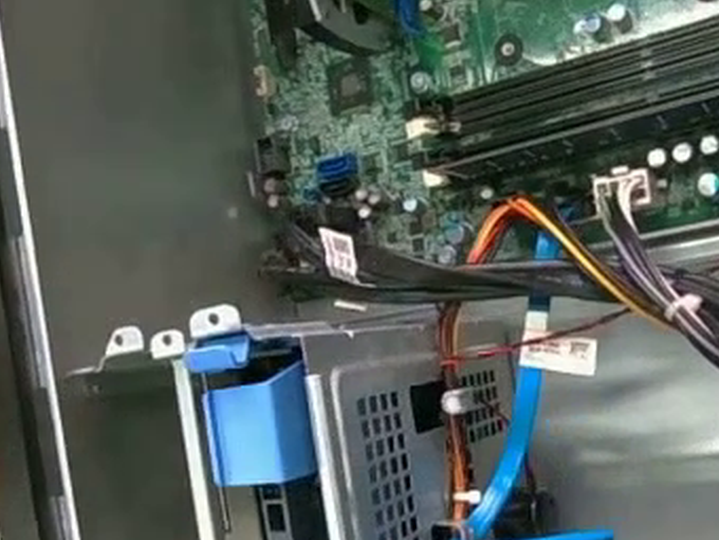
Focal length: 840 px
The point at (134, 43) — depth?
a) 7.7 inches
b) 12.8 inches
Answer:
b
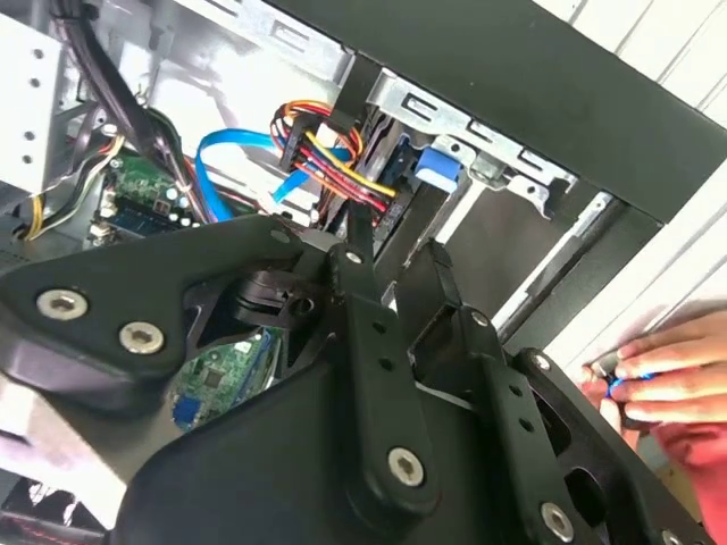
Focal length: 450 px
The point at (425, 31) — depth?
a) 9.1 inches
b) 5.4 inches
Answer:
b
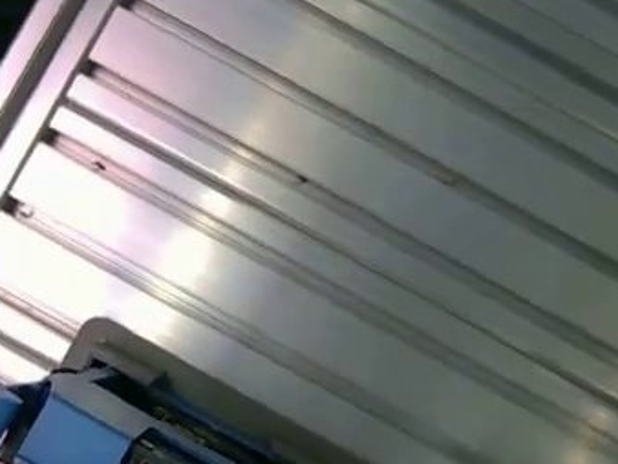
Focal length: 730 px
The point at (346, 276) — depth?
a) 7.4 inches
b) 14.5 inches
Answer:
b
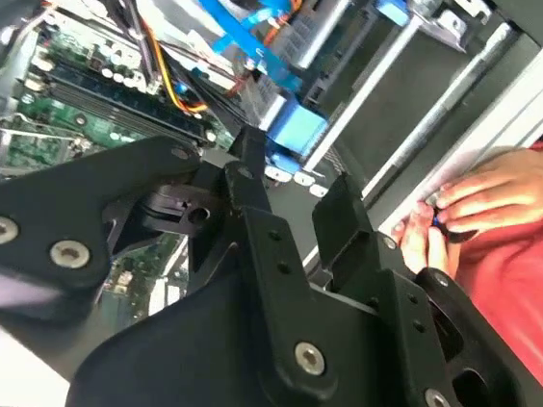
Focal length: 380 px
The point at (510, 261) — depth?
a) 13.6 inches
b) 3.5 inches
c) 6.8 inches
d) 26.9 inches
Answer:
d
